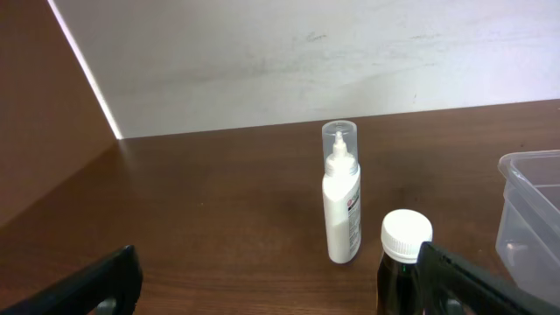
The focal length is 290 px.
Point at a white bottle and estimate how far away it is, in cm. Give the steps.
Location: (341, 178)
Edge pixels: (323, 197), (359, 196)
Apparent size = √((359 - 323)² + (197 - 196)²) = 36 px
True size ≈ 3.3 cm
Depth = focal length · true size / apparent size = 290 · 3.3 / 36 = 26.6 cm
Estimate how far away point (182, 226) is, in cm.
39.3
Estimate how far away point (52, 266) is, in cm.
36.5
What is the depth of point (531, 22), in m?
0.48
